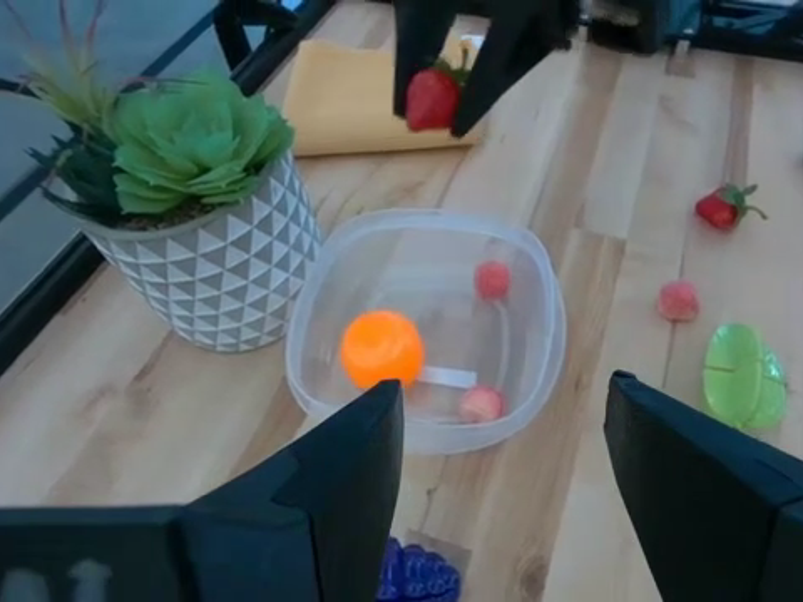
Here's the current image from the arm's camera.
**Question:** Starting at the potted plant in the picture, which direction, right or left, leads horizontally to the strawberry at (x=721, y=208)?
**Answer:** Right

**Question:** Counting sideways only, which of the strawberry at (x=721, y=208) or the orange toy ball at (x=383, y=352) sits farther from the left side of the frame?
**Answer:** The strawberry

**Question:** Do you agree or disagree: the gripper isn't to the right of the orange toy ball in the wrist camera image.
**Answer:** Disagree

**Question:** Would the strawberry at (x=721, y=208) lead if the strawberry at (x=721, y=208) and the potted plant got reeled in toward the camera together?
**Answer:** No

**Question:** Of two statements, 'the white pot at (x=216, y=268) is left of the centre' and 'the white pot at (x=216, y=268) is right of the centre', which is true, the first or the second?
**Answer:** The first

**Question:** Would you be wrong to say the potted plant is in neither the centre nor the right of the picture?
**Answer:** No

